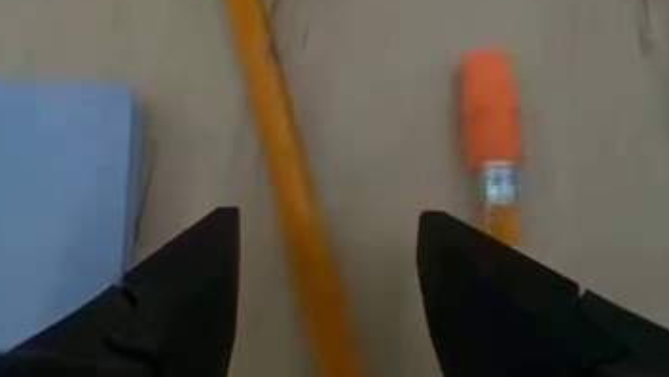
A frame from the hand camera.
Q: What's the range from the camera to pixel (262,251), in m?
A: Estimated at 0.122 m.
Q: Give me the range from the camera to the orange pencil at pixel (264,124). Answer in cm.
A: Roughly 12.2 cm.
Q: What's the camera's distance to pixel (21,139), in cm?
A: Approximately 11.1 cm.
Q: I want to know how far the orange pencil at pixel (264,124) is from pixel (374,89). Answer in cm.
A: Around 2.5 cm, point to point.
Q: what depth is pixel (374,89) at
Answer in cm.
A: That's 12.9 cm.
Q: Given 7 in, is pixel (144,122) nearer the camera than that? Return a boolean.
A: True
